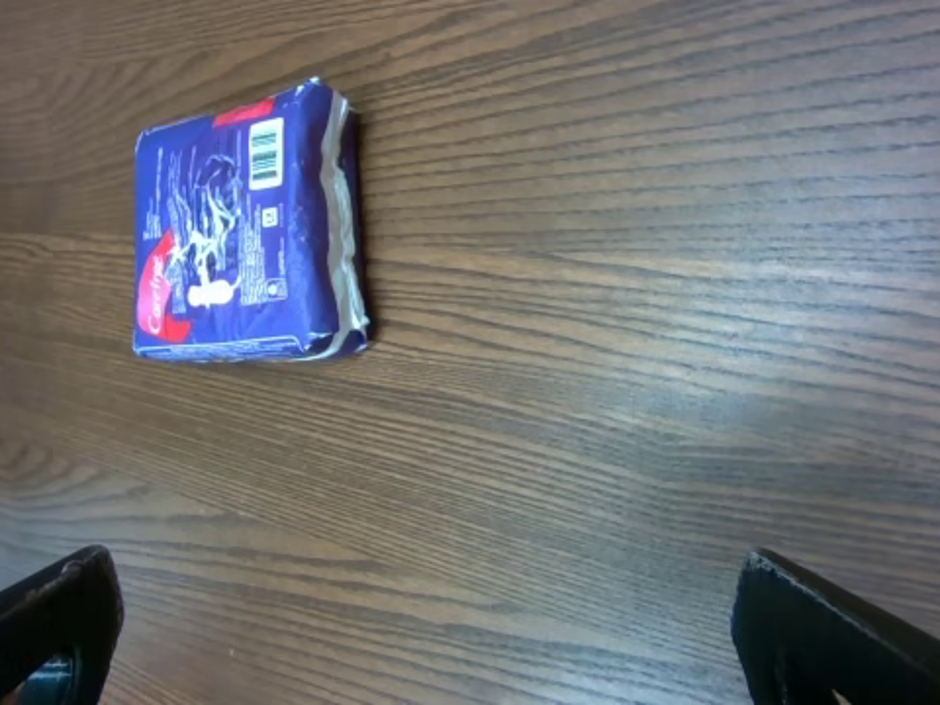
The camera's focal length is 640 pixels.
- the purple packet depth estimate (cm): 30
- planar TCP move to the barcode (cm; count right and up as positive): [-8, +4]
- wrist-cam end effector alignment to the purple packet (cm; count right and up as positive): [-9, +2]
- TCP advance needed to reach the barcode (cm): 24
